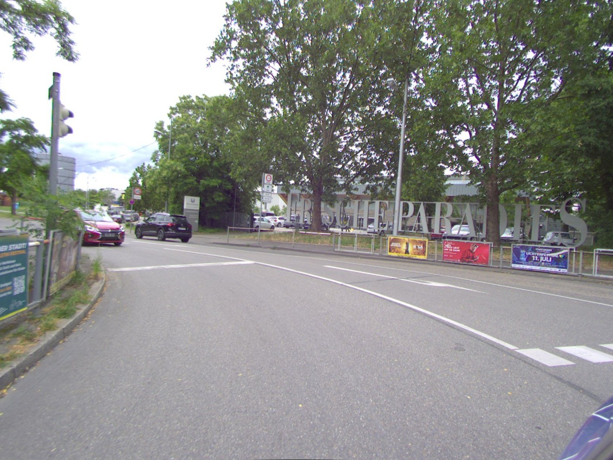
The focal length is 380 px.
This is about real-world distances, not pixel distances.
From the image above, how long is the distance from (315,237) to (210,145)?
1557 centimetres

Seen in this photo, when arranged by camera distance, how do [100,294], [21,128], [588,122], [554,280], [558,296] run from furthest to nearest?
1. [21,128]
2. [588,122]
3. [554,280]
4. [558,296]
5. [100,294]

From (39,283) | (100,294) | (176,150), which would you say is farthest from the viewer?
(176,150)

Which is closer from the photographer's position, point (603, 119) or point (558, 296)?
point (558, 296)

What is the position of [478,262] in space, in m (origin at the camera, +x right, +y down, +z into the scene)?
(7.12, 1.27, 15.91)

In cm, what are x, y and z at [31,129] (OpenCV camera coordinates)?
(-3772, -1325, 5128)

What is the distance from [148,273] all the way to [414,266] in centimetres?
893

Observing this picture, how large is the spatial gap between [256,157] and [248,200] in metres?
10.8

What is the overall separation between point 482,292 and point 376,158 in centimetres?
2358

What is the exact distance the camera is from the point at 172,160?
106 ft

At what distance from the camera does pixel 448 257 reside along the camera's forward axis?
16.6 m

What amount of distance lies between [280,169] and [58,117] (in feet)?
57.2

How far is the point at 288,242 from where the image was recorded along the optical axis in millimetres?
24094

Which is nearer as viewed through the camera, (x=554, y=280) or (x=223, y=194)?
(x=554, y=280)

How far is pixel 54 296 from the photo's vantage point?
18.5ft

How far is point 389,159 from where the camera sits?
2857 centimetres

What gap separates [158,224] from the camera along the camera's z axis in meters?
22.4

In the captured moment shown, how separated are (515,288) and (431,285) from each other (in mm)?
2050

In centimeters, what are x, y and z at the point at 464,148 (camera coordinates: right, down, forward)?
(862, -425, 2091)

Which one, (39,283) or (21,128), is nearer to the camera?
(39,283)

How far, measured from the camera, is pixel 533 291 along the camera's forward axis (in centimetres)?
880

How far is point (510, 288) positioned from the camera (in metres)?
8.95

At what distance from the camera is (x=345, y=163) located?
2511cm
